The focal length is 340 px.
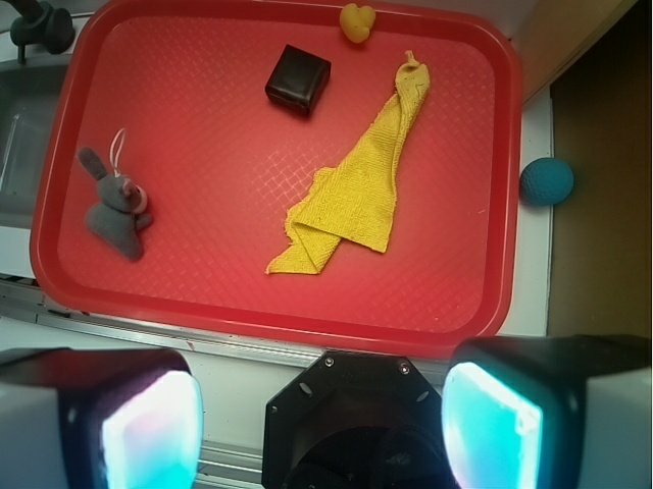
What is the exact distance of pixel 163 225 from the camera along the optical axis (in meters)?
0.30

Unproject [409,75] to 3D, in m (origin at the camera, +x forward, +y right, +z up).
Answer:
(0.296, 0.089, 0.156)

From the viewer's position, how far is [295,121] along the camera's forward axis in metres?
0.30

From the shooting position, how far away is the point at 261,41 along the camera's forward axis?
1.025 feet

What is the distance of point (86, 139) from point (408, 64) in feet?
1.02

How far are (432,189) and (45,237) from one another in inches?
13.95

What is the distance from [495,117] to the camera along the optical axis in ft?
0.99

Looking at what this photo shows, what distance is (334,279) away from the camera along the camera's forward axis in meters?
0.29

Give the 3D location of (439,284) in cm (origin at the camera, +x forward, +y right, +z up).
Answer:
(29.2, 11.3, -3.1)

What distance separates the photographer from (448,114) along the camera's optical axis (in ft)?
1.00

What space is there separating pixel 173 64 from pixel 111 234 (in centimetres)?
17.2

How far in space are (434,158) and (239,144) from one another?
17.7 cm

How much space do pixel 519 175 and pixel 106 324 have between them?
0.40m

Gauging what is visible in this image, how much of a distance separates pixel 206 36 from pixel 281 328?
0.28 m

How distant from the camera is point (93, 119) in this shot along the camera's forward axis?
30.8 cm

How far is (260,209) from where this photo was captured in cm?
29.9

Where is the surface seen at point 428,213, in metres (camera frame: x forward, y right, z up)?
(0.297, 0.104, 0.032)

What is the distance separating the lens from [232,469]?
0.928ft
